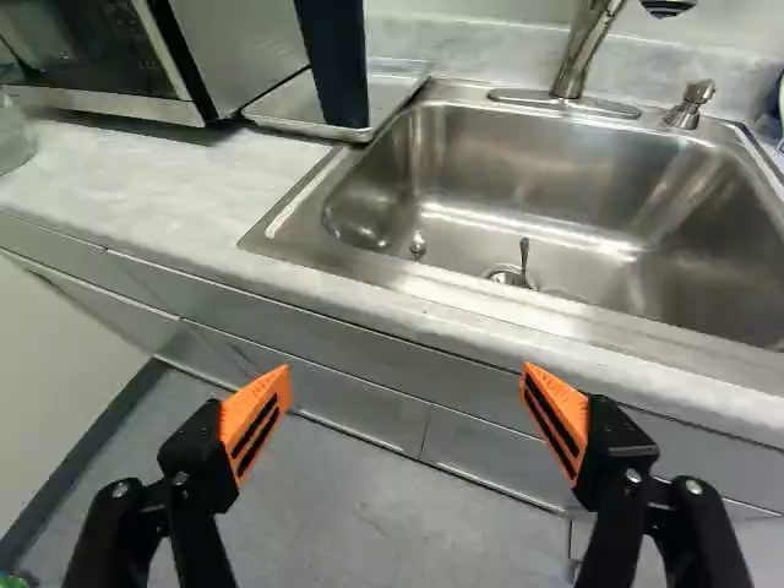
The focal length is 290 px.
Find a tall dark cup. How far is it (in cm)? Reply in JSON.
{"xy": [335, 59], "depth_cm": 37.9}
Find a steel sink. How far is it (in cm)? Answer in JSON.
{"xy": [564, 184], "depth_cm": 56.3}
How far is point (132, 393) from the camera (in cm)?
105.9
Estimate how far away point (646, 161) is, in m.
0.49
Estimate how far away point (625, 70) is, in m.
0.51
